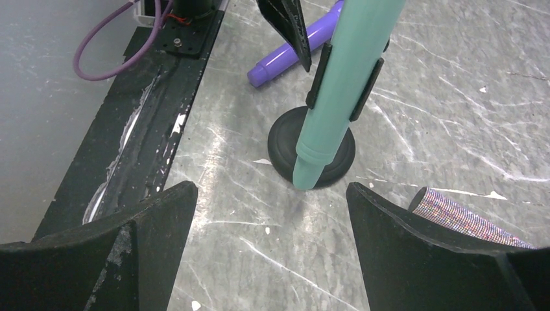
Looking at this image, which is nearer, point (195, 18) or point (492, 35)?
point (195, 18)

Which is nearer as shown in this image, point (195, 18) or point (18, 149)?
point (18, 149)

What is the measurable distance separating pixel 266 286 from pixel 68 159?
0.948ft

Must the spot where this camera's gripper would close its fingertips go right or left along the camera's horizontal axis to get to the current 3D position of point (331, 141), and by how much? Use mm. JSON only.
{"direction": "right", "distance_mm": 44}

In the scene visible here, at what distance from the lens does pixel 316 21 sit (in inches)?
17.41

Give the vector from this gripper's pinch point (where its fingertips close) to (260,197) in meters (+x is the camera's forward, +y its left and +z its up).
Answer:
(0.195, 0.018, -0.034)

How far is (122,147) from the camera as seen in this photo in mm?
360

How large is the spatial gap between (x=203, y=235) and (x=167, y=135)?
0.475 ft

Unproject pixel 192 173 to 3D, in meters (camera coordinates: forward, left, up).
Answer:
(0.353, 0.110, -0.025)

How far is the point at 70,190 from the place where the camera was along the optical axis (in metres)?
0.331

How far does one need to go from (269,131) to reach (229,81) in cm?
10.5

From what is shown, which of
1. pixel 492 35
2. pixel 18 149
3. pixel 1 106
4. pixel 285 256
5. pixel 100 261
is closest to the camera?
pixel 100 261

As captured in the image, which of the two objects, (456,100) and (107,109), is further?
(456,100)

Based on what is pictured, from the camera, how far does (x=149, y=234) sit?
9.9 centimetres

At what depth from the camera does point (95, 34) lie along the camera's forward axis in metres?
0.426

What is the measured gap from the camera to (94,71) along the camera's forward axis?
0.413 metres

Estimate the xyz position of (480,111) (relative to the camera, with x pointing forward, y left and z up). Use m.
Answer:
(0.419, -0.302, 0.064)

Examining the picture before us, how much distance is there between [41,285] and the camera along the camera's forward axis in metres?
0.056

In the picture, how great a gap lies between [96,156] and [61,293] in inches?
13.58

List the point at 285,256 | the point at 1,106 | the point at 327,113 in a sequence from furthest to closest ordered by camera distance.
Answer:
the point at 1,106
the point at 285,256
the point at 327,113

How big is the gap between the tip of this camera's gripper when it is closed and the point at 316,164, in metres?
0.083

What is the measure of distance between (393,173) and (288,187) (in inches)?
5.49

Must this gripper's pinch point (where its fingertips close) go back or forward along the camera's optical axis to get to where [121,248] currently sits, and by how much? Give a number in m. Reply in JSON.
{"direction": "back", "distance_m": 0.067}

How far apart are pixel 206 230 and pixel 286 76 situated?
0.251 metres

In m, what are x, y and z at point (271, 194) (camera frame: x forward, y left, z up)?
(0.346, 0.011, -0.050)

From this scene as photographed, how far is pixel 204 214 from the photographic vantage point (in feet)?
1.088

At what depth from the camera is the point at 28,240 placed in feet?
1.001
